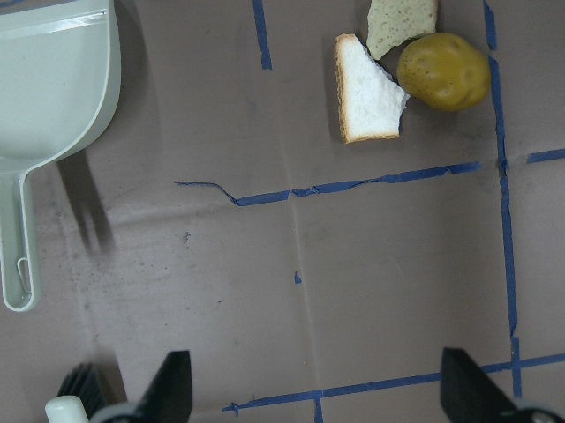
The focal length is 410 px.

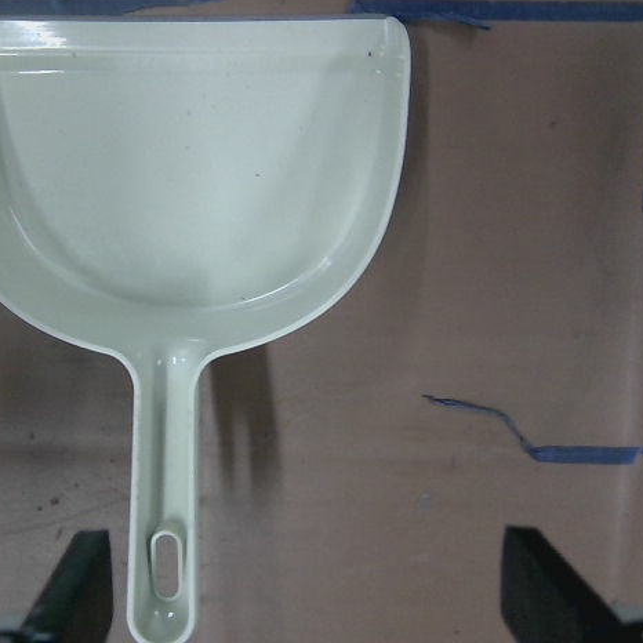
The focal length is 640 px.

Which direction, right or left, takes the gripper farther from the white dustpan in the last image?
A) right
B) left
A
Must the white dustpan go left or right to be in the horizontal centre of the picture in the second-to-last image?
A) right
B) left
A
